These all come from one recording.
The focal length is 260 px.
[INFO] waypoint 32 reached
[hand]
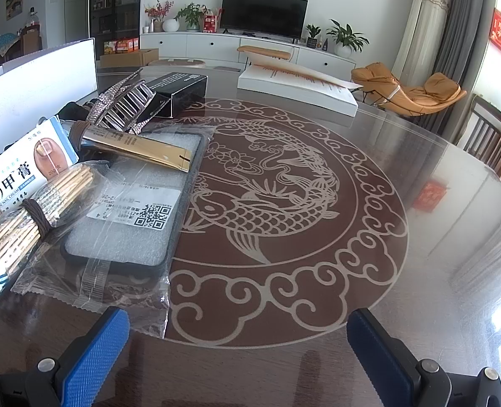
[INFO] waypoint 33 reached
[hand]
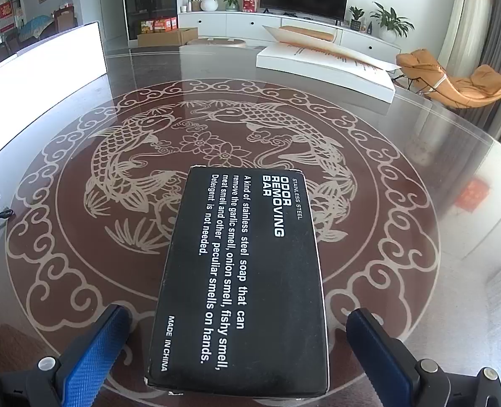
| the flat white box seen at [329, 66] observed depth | 13 in. |
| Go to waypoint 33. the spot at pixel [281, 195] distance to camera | 5 in. |
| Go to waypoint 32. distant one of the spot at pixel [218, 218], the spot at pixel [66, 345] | The spot at pixel [218, 218]. |
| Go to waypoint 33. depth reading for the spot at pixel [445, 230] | 6 in. |
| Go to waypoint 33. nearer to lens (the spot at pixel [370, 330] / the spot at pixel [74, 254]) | The spot at pixel [370, 330]. |
